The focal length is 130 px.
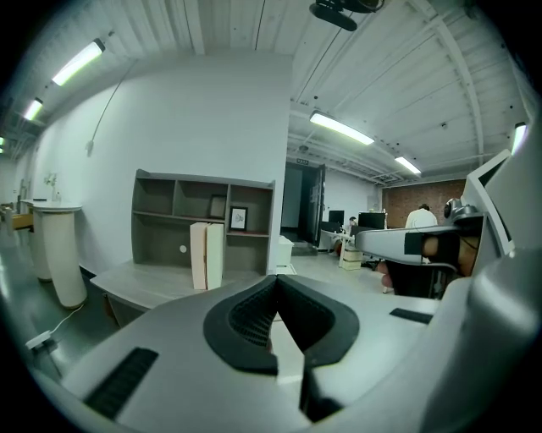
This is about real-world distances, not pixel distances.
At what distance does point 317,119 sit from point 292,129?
3.293 ft

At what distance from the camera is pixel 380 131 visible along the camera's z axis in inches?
71.50

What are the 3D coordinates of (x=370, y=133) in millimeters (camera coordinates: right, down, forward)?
(2008, -1666, 1972)

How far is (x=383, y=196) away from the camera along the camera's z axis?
4.51 meters

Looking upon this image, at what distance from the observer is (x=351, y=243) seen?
2672 mm

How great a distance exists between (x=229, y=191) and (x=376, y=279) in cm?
315.8

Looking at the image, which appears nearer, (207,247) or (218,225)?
(207,247)

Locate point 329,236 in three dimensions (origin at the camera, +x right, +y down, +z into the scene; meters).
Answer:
(1.808, 0.693, 3.846)

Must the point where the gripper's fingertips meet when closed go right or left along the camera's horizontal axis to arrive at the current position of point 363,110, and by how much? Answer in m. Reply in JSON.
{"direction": "right", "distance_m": 1.465}

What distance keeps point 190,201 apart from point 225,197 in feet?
0.75

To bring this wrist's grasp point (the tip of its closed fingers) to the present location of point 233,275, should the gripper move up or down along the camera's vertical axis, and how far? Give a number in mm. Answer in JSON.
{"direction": "down", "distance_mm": 326}

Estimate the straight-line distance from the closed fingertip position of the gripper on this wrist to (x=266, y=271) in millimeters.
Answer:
690

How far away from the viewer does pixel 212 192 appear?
765mm

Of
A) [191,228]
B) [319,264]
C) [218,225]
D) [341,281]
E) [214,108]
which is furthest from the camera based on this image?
[319,264]

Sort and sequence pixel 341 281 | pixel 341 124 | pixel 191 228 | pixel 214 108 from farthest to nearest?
pixel 341 281, pixel 341 124, pixel 214 108, pixel 191 228

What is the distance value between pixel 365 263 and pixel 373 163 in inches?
110.96

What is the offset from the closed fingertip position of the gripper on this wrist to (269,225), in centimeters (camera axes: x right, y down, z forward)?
(-2.1, 0.9, 63.2)

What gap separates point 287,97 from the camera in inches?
33.75

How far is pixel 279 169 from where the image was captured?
864 mm

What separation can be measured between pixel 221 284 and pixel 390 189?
6.46 m

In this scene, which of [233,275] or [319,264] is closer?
[233,275]

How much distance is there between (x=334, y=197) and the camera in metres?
3.98

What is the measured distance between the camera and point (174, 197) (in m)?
0.61

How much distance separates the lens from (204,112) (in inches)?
28.09

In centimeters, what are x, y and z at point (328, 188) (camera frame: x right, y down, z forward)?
(181.6, -85.8, 391.3)

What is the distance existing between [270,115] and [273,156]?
34.4 centimetres

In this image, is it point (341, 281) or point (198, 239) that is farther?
point (341, 281)
